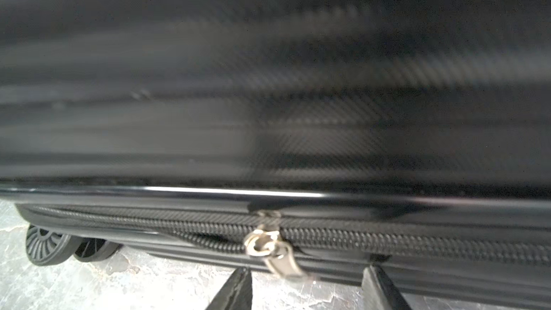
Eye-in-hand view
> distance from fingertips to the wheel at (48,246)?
About 19.1 cm.
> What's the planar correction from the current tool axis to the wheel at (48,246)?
17.9 cm left; 4.0 cm down.
